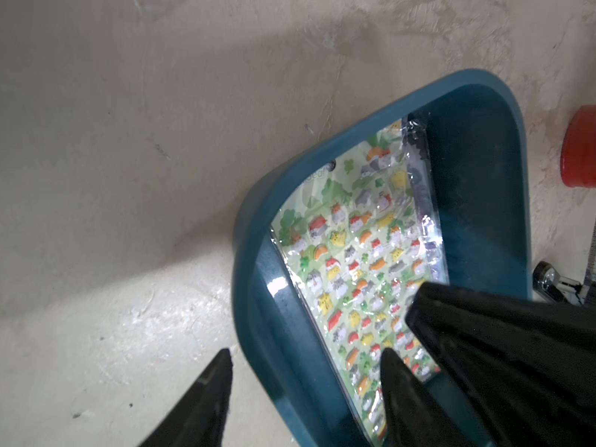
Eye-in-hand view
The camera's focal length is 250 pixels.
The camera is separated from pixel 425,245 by 19.5 centimeters.
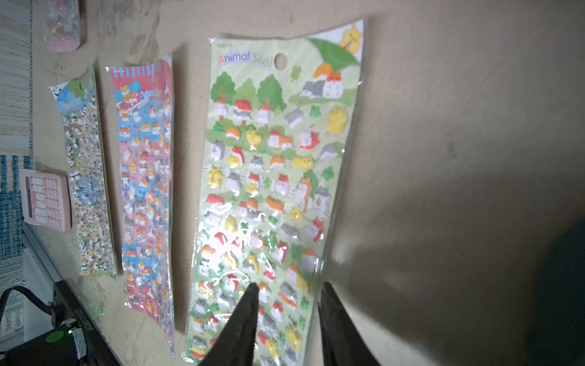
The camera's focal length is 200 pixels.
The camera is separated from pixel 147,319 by 21.1 centimeters.
